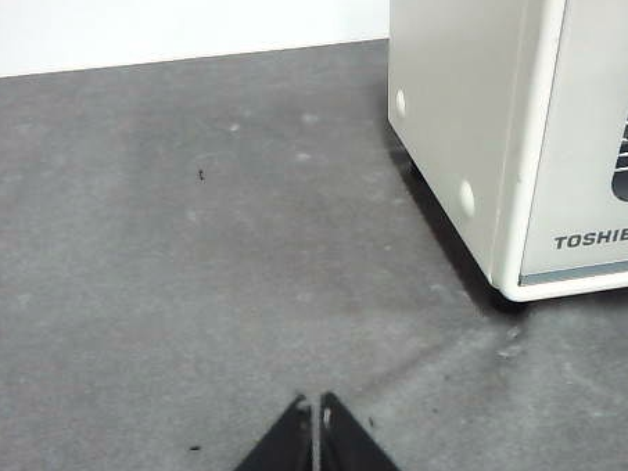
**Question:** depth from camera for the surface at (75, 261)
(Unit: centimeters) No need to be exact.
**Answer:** approximately 37 centimeters

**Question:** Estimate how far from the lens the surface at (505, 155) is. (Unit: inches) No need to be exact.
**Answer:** approximately 10 inches

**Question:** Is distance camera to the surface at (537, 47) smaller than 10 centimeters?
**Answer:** nope

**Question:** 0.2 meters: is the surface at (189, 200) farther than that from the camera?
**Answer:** yep

